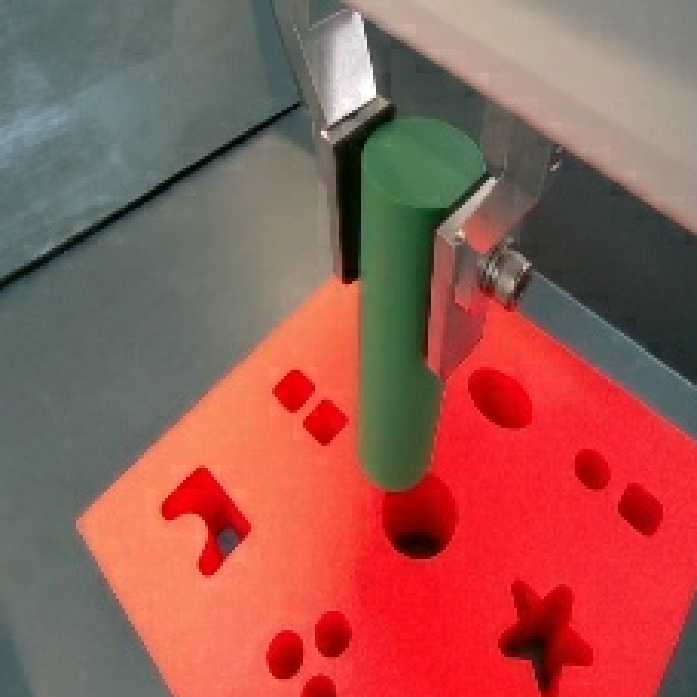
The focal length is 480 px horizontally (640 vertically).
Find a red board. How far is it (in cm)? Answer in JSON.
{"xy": [518, 612], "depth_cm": 21.6}
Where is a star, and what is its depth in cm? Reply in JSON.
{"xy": [542, 634], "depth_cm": 23.4}
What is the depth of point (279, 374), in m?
0.267
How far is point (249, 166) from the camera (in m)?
0.458
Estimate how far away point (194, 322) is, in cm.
35.9
